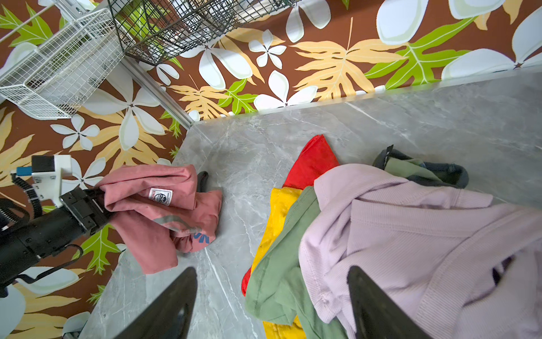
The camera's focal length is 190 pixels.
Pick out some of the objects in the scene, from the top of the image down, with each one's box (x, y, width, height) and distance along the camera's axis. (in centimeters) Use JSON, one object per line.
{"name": "white wire basket", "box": [0, 8, 124, 111], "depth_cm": 42.1}
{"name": "red cloth garment", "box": [241, 134, 98, 162], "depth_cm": 41.9}
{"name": "dark green garment", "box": [373, 145, 96, 43], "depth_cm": 25.3}
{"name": "green cloth garment", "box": [384, 157, 58, 25], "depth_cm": 23.5}
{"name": "dark green garment", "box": [245, 186, 102, 153], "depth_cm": 29.0}
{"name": "yellow cloth garment", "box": [252, 188, 54, 151], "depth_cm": 35.3}

